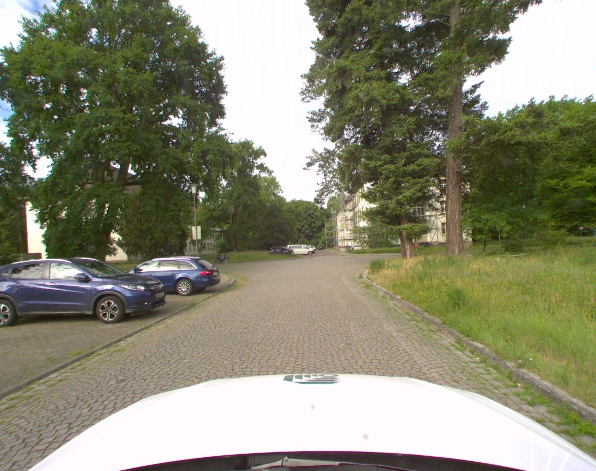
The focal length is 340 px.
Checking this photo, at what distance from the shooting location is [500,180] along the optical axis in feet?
66.8

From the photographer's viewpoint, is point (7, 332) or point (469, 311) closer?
point (469, 311)

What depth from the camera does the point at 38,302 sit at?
817 cm

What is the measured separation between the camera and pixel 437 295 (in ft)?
26.4

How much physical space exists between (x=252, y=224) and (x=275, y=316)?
55.6 m

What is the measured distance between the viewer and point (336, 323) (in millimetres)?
6739

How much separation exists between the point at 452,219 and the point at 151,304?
16686 millimetres

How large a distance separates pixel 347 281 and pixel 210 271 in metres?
5.73

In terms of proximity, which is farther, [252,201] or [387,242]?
[252,201]

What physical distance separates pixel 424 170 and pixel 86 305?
1742cm

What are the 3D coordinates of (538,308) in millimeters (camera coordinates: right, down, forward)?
(3950, 1190, 5386)

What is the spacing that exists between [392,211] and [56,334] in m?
16.6

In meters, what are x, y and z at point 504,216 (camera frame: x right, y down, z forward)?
(10.79, -0.94, 17.32)

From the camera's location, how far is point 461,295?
6363 millimetres

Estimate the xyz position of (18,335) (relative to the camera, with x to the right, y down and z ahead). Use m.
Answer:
(-5.93, 2.11, 7.26)

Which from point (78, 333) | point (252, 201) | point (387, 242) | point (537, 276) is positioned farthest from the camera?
point (252, 201)

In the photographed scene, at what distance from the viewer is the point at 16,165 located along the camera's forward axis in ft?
62.9

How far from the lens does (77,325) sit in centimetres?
806

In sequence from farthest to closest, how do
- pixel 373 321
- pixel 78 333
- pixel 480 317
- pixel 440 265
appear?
pixel 440 265 → pixel 78 333 → pixel 373 321 → pixel 480 317

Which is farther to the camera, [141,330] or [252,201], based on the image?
[252,201]

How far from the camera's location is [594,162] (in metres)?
25.9

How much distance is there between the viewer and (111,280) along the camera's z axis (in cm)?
833

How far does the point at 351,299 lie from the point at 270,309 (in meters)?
2.38
